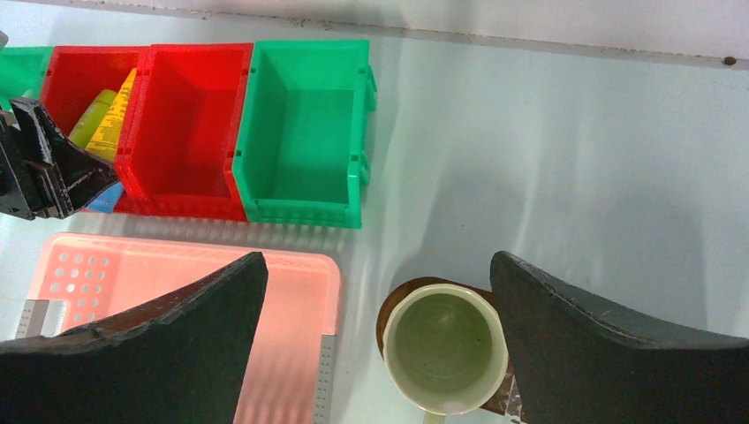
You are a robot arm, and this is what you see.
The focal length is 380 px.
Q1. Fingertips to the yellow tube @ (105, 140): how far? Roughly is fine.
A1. 16 in

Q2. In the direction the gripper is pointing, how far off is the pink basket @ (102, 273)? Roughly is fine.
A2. 5 in

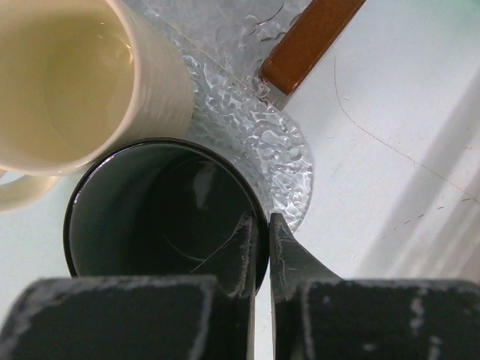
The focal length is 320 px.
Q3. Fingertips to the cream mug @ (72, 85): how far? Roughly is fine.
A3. 6 in

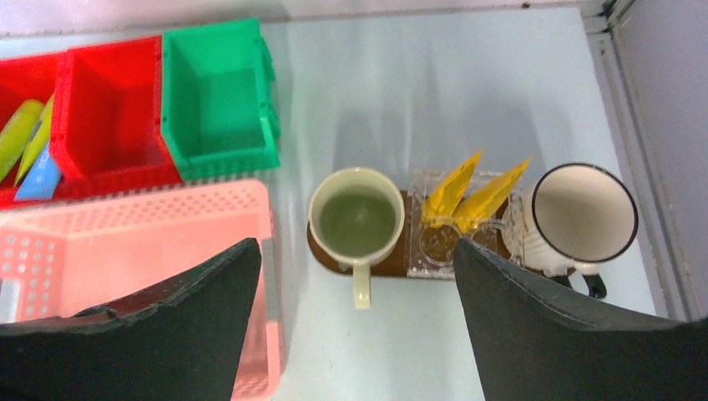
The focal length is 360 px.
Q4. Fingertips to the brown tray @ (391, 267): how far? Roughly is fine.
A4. 10 in

